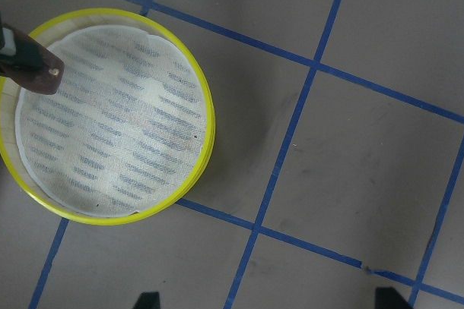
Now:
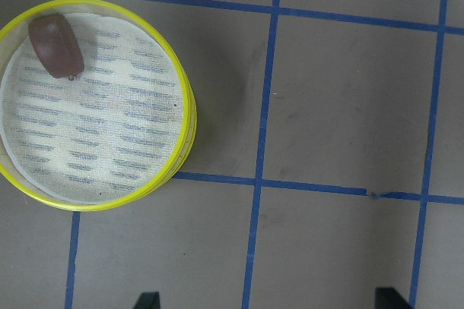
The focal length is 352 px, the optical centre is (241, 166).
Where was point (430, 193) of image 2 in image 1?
[424, 281]
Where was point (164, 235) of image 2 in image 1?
[149, 258]
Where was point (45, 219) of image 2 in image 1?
[35, 211]
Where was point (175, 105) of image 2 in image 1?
[195, 137]
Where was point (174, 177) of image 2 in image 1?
[176, 203]
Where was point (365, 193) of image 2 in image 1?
[359, 266]
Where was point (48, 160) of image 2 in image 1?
[55, 159]
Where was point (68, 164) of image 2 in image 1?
[73, 168]
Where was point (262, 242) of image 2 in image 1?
[244, 289]
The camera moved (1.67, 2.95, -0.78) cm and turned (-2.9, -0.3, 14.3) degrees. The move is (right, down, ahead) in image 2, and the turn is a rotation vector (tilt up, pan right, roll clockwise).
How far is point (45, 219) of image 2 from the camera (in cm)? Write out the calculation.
Match in image 1: (35, 211)
Lens distortion: small
Corrected for the turn = (35, 211) rotated by (2.9, 0.3, -14.3) degrees = (54, 242)
Disparity in y = 242 - 219 = 23 px
Pixels from centre = 242 - 166 = 76 px
Depth = (focal length * move down - pixels from centre * move ahead) / disparity = (352 * 2.95 - 76 * (-0.78)) / 23 = (1038.4 - (-59.28)) / 23 = 1097.68 / 23 = 47.7 cm
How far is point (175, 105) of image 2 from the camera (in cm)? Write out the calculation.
Match in image 1: (195, 137)
Lens distortion: small
Corrected for the turn = (195, 137) rotated by (2.9, 0.3, -14.3) degrees = (189, 131)
Disparity in y = 131 - 105 = 26 px
Pixels from centre = 131 - 166 = -35 px
Depth = (focal length * move down - pixels from centre * move ahead) / disparity = (352 * 2.95 - (-35) * (-0.78)) / 26 = (1038.4 - 27.3) / 26 = 1011.1 / 26 = 38.9 cm
